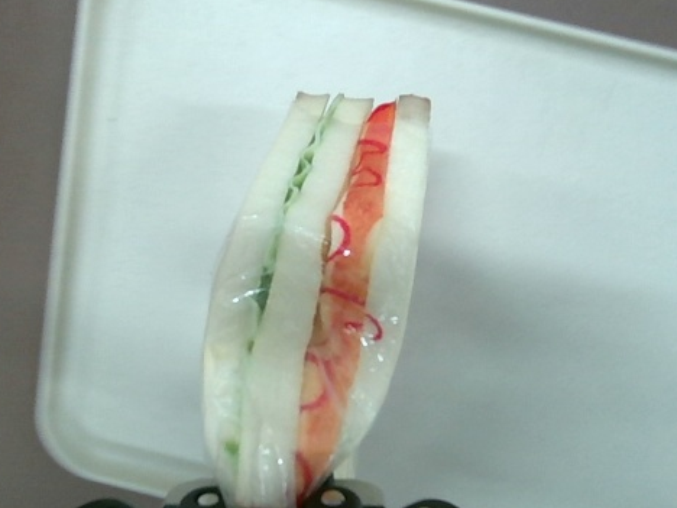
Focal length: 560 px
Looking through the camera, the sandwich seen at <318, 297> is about 15.0 cm away.
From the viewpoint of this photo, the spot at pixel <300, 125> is 19.2 cm away.
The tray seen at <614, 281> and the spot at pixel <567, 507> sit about 12.3 cm from each other.
